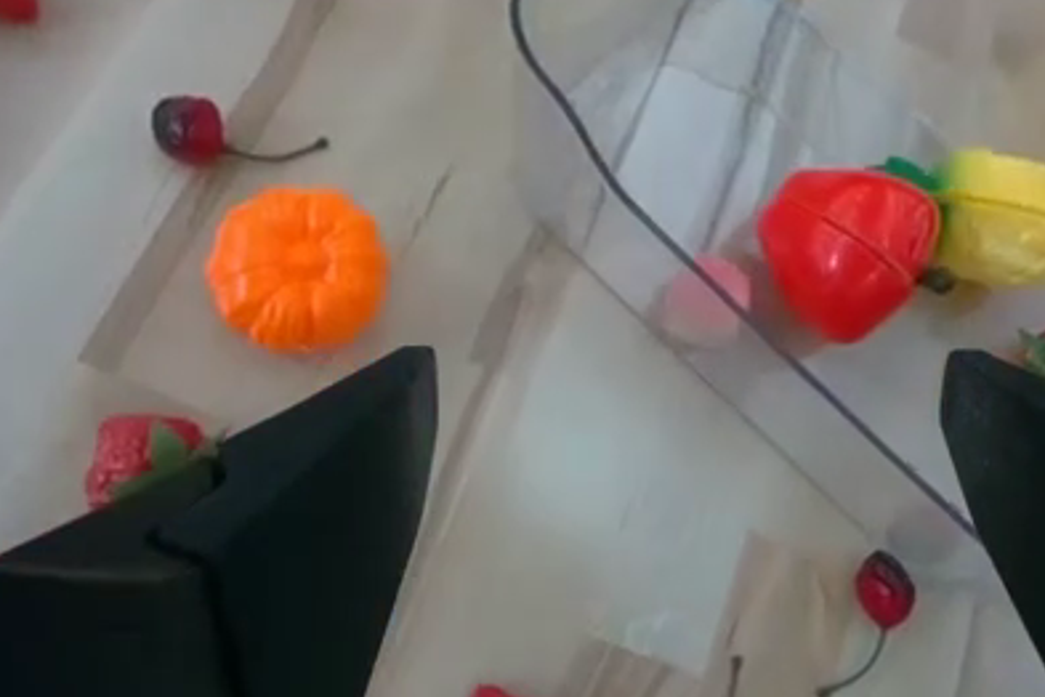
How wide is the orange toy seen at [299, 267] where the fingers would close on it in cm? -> 5.1 centimeters
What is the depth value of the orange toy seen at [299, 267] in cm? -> 25.1 centimeters
